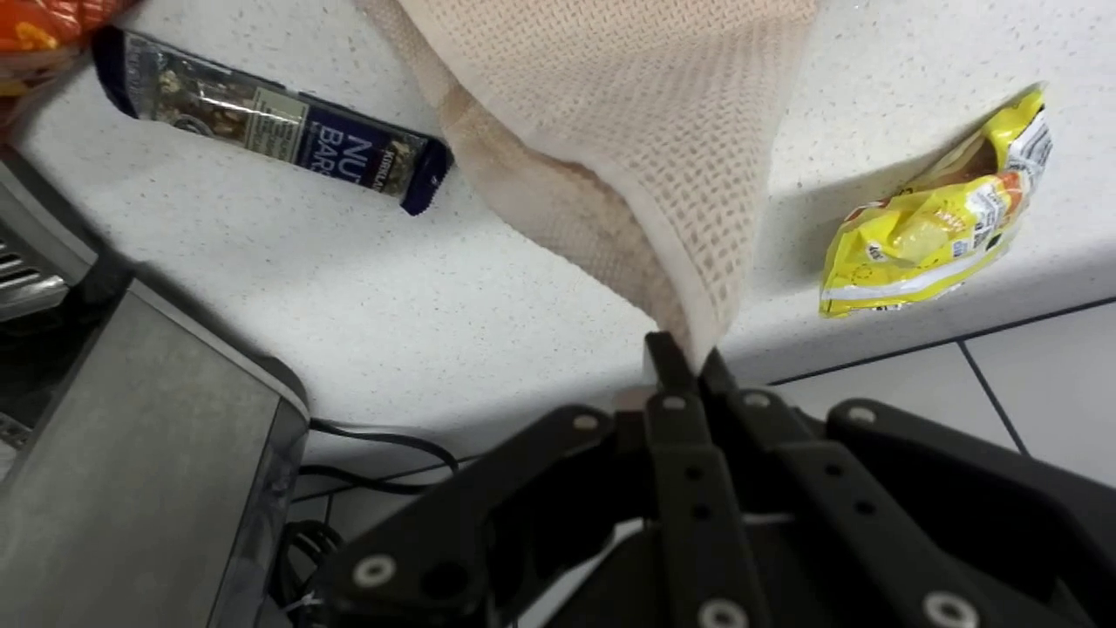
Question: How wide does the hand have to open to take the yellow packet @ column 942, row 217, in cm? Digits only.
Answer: 6.4

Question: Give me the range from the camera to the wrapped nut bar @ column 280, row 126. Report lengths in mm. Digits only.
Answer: 306

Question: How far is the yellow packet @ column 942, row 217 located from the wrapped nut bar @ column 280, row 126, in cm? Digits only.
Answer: 33.1

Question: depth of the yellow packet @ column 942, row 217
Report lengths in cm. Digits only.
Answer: 32.2

